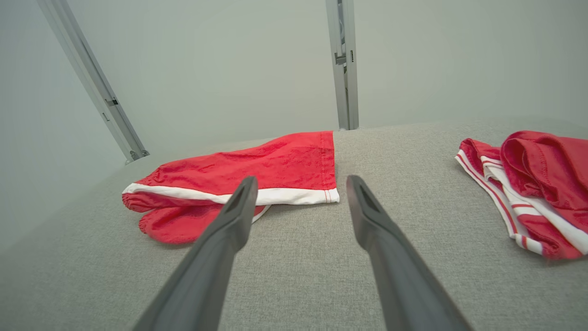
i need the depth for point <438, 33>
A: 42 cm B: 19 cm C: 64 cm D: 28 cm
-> C
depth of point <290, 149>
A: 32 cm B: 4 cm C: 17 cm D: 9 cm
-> A
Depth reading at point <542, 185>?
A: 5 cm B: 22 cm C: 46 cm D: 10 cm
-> B
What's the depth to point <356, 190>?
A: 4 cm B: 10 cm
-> B
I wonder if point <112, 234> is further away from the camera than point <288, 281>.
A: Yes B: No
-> A
